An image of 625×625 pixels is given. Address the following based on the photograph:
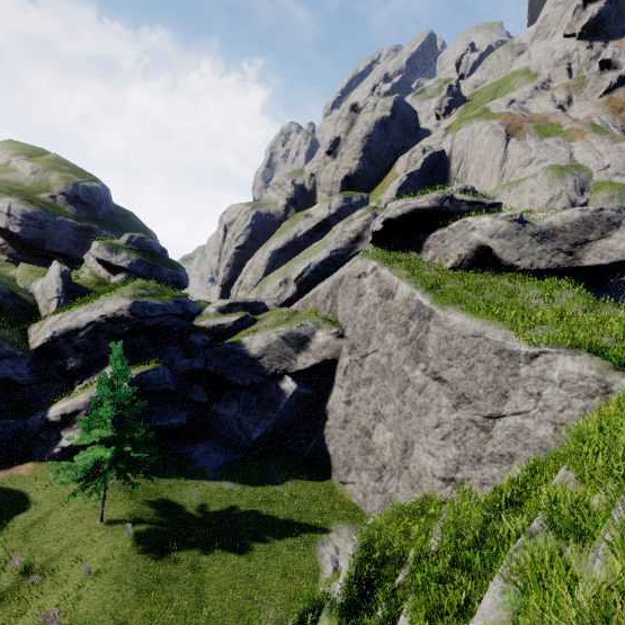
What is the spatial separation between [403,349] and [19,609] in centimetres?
2340

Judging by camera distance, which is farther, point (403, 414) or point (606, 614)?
point (403, 414)

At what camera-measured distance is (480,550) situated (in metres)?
10.8

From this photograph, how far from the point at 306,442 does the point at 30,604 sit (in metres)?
20.4

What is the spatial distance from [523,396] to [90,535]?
23.9 m

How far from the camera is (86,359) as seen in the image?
86.9ft

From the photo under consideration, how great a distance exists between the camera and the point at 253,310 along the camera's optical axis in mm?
36604

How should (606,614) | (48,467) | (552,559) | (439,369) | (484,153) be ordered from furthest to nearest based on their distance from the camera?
(484,153), (48,467), (439,369), (552,559), (606,614)

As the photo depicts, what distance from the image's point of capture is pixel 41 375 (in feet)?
89.7

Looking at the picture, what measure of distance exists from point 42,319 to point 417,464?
30.4 meters

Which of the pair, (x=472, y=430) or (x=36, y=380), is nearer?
(x=472, y=430)

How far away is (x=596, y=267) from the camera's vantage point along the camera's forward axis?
24.6m

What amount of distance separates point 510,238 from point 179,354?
25125 mm

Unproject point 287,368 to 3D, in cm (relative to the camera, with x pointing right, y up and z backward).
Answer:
(-210, -483, -3066)

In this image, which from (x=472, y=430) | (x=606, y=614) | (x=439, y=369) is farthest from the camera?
(x=439, y=369)

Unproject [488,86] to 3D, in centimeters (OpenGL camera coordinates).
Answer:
(3676, 4723, -7651)

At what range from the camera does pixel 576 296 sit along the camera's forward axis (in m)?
21.0

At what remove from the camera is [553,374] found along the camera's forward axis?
49.3 feet

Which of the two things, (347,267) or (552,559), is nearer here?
(552,559)

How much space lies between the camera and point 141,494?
2350 centimetres

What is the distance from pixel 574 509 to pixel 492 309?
543 inches

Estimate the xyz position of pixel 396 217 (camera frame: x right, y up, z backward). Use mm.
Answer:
(6572, 7318, -28160)

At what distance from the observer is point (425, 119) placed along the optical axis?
3092 inches
